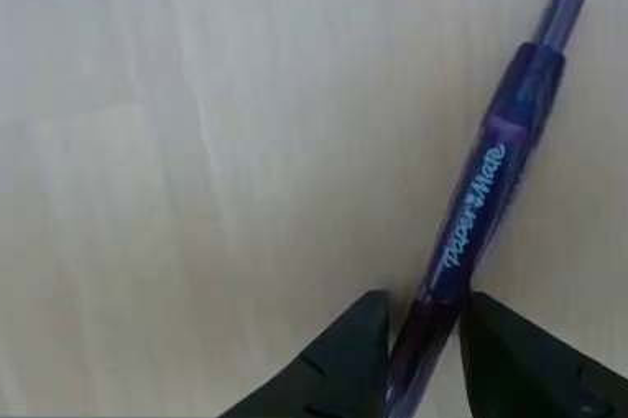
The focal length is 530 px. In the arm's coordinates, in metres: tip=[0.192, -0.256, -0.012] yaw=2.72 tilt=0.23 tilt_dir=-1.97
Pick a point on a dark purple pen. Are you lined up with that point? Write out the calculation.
Dark purple pen: pixel (484, 224)
Going straight down, the gripper lands at: (421, 324)
Error right in the picture ~ 0.010 m
Error up in the picture ~ 0.022 m
Picture right, in the arm's axes = (cos(yaw), sin(yaw)) = (cos(2.72), sin(2.72)) = (-0.912, 0.409)
Picture up, in the arm's axes = (-sin(yaw), cos(yaw)) = (-0.409, -0.912)
Move = error right * picture right + error up * picture up = 0.010 * (-0.912, 0.409) + 0.022 * (-0.409, -0.912) = (-0.018, -0.016) m
Goal = tip + move = (0.192, -0.256) + (-0.018, -0.016) = (0.174, -0.272) m
Distance to move = sqrt((-0.018)**2 + (-0.016)**2) = 0.024 m
Lined up (within 0.02 m)? 0.024 >= 0.02, so no
